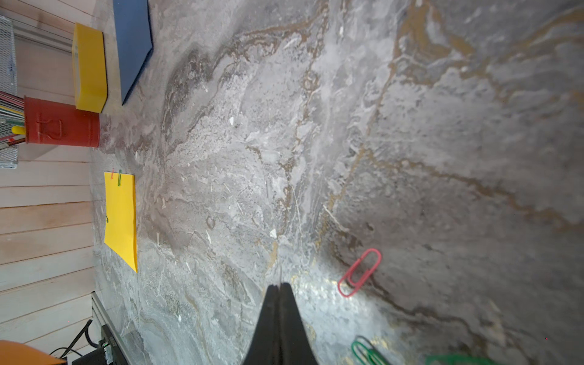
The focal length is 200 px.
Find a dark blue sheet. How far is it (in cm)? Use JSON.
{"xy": [132, 18], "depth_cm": 30.6}
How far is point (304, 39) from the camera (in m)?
0.116
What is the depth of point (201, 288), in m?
0.200
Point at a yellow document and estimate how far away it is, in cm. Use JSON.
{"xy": [120, 195], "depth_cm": 37.8}
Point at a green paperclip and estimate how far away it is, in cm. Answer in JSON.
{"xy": [357, 347], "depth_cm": 10.1}
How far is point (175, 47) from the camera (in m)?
0.220
